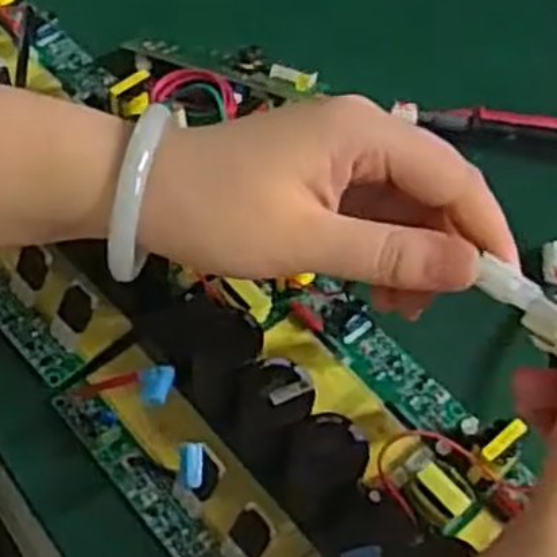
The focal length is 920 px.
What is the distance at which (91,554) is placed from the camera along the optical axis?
1.251ft

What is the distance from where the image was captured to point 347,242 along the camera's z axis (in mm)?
294

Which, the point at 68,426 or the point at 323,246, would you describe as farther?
the point at 68,426

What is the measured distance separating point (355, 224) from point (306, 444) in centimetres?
9.6

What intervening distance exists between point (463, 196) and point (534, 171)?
0.22m

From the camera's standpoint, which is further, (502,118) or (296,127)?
(502,118)

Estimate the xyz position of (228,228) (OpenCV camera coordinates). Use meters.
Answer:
(-0.016, -0.016, 0.297)

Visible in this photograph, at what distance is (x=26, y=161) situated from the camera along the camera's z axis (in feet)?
1.01

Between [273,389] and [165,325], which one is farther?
[165,325]

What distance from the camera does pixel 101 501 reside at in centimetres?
38.8

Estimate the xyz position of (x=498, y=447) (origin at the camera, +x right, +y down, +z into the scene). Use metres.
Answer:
(0.087, 0.067, 0.369)

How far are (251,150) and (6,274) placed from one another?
18.5 cm

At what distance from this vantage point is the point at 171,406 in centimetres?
39.9

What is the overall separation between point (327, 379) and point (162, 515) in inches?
3.68

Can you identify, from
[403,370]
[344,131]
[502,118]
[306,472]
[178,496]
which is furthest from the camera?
[502,118]

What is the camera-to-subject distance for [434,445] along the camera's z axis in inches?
15.33

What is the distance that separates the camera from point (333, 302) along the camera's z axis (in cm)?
43.4

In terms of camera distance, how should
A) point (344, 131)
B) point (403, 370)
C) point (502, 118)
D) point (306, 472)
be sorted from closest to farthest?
point (344, 131) < point (306, 472) < point (403, 370) < point (502, 118)

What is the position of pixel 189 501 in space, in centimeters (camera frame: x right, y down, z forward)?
(-3.7, 9.2, 38.0)

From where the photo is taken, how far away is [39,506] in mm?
389

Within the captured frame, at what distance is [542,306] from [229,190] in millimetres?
103

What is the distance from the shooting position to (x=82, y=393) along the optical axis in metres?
0.40
